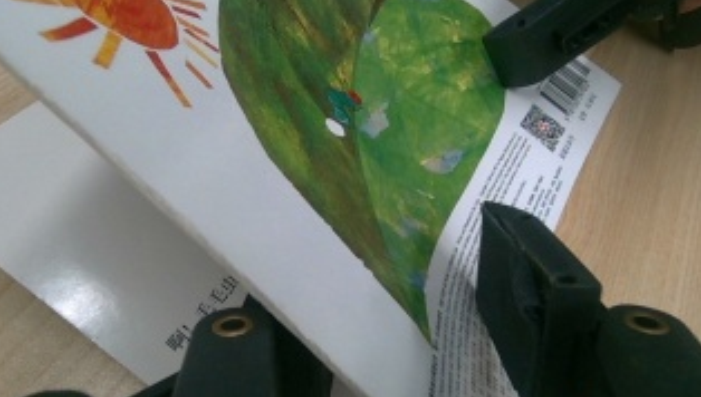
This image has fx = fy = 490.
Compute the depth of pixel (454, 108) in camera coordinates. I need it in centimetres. 15.6 cm.
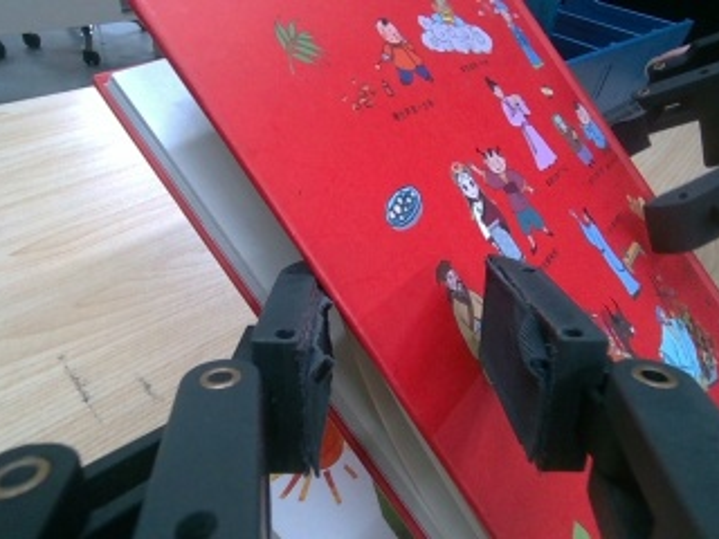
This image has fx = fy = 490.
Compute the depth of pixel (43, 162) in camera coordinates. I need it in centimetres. 31.8 cm.
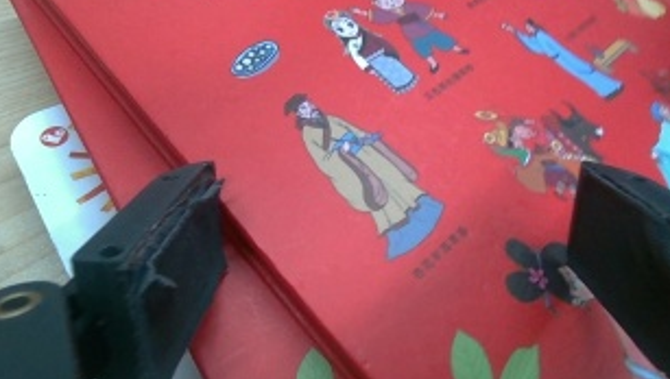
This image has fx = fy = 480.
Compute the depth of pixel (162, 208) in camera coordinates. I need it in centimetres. 7.3 cm.
